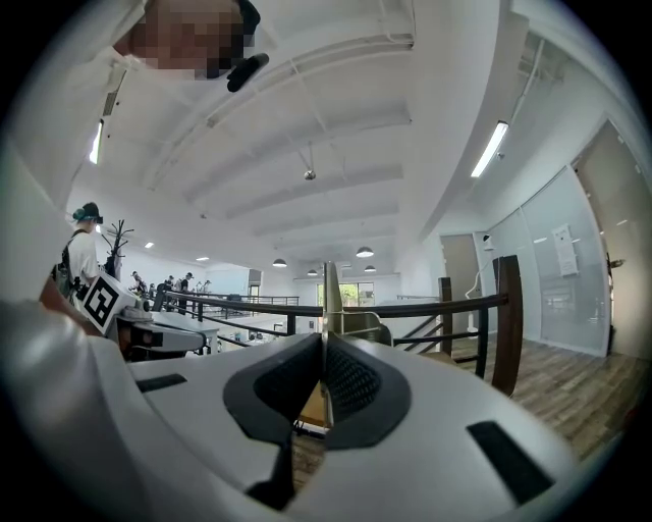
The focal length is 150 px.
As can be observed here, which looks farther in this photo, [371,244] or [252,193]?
[371,244]

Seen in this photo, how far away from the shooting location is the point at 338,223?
5.274m

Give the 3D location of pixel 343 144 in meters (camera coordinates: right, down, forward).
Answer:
(0.344, -2.239, 2.604)

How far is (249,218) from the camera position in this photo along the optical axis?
4945mm

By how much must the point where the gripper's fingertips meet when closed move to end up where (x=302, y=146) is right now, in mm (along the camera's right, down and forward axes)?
(-451, -2178, 2416)

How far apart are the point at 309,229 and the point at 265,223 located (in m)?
1.620

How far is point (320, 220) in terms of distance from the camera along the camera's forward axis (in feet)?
16.637

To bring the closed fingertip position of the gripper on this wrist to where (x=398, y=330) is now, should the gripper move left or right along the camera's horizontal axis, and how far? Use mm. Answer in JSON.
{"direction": "right", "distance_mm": 1185}

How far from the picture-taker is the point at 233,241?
18.224 ft

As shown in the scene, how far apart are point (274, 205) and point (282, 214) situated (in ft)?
1.692

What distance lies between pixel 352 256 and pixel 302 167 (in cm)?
500.8

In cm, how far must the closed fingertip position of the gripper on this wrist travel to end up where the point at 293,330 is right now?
122.9

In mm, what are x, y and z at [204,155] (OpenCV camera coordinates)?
(-2623, -2217, 2421)

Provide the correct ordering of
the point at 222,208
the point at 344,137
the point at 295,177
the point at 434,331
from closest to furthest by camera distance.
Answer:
1. the point at 434,331
2. the point at 344,137
3. the point at 295,177
4. the point at 222,208

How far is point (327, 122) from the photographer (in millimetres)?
2091

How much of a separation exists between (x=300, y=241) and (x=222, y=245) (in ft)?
10.257

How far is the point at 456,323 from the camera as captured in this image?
8.909ft

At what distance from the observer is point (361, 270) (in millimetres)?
7330

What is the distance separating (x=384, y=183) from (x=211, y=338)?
4407 millimetres

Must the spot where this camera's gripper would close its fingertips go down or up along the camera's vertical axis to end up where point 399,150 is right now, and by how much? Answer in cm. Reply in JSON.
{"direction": "up", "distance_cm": 229.4}

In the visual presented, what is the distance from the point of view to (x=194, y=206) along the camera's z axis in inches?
154.25

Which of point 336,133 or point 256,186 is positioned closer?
point 336,133

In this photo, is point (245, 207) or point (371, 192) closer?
point (371, 192)

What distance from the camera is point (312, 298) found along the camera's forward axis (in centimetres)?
747.9

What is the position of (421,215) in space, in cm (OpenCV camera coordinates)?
(174.2, -78.7, 251.3)

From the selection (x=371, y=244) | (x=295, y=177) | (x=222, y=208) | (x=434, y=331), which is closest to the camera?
(x=434, y=331)

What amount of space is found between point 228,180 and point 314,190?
86.26 inches
